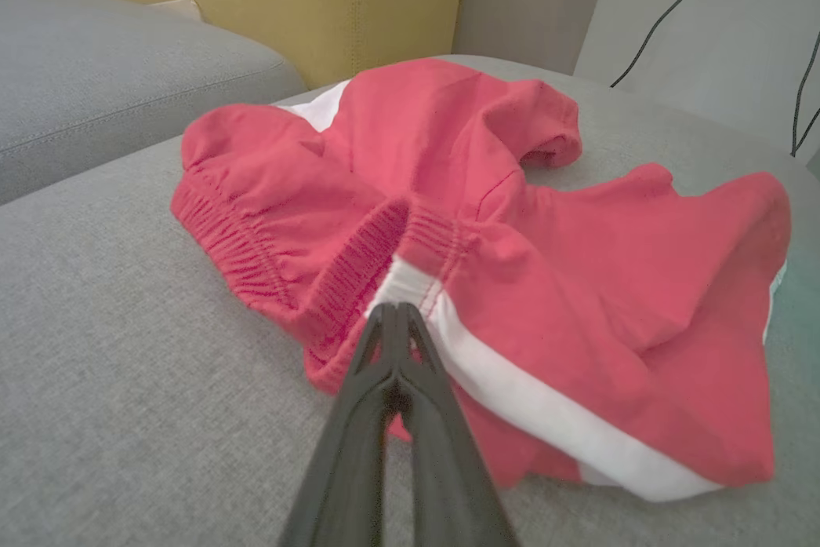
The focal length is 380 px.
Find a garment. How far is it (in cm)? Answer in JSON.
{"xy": [357, 202], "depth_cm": 14.7}
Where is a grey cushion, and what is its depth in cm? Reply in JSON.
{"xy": [109, 410], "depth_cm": 12.6}
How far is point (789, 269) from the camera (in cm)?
23.2
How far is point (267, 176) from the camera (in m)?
0.141
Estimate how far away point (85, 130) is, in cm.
39.7
